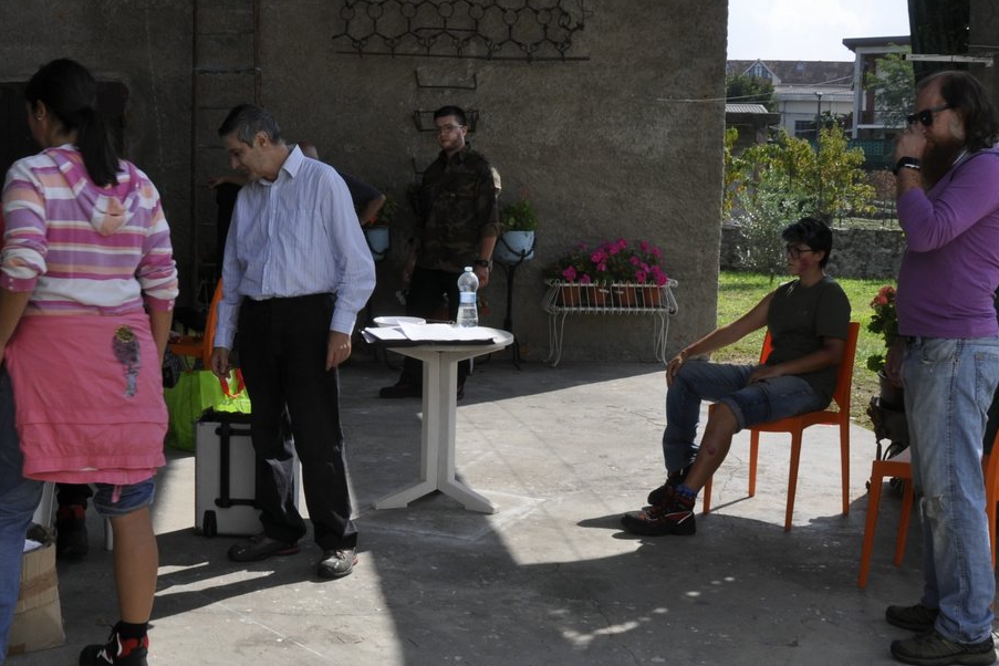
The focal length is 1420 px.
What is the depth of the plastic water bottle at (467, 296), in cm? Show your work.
Endpoints: (470, 266), (466, 327)
Physical span ≈ 30.2 cm
Apparent span = √((470 - 466)² + (327 - 266)²) = 61 px
Depth = focal length × physical span / apparent span = 1420 × 30.2 / 61 = 703.0 cm
